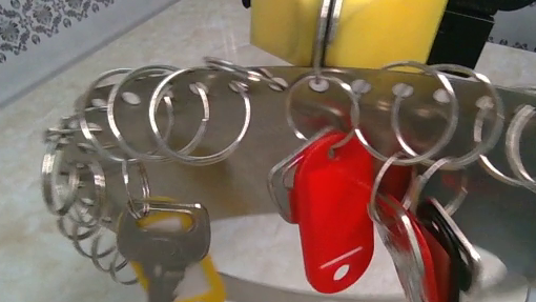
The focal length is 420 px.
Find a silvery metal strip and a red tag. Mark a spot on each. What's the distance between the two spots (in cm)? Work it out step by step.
Silvery metal strip: pixel (368, 88), depth: about 9.3 cm
Red tag: pixel (331, 206), depth: about 10.7 cm
Difference across the image: about 2.9 cm
Depth difference = 10.7 - 9.3 = 1.4 cm
Straight-line distance = sqrt(difference across the image^2 + depth difference^2) = sqrt(2.9^2 + 1.4^2) = 3.2 cm
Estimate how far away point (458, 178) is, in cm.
10.0
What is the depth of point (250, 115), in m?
0.10
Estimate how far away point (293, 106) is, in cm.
9.7
